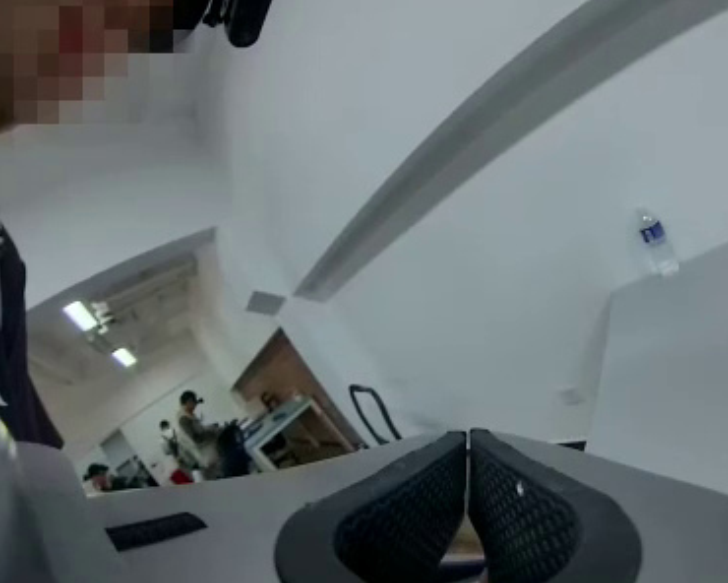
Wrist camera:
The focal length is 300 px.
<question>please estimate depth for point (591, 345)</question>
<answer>0.799 m</answer>
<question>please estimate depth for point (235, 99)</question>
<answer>1.387 m</answer>
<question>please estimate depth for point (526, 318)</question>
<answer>0.933 m</answer>
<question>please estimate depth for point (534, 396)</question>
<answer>1.065 m</answer>
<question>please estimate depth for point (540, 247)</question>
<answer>0.791 m</answer>
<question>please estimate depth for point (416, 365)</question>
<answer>1.482 m</answer>
